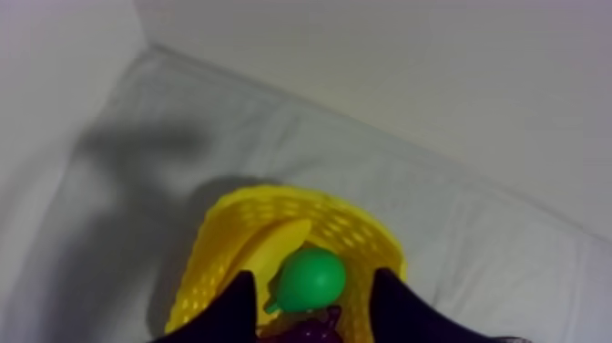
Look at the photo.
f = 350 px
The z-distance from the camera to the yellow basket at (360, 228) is 14 in.
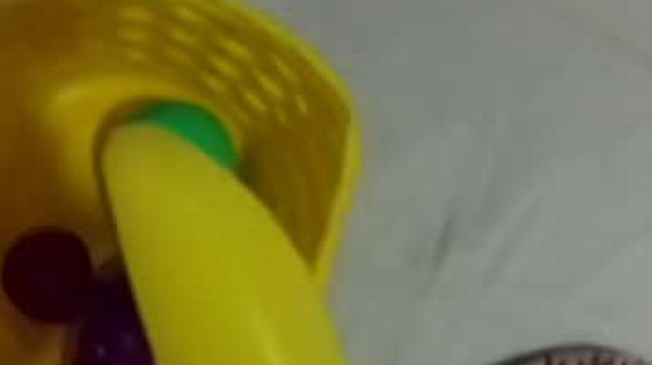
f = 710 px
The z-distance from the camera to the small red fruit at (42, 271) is 14 in.
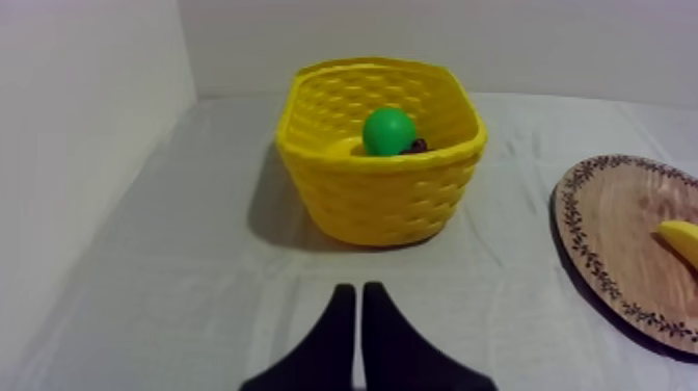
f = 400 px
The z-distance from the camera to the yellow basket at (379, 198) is 13 in.
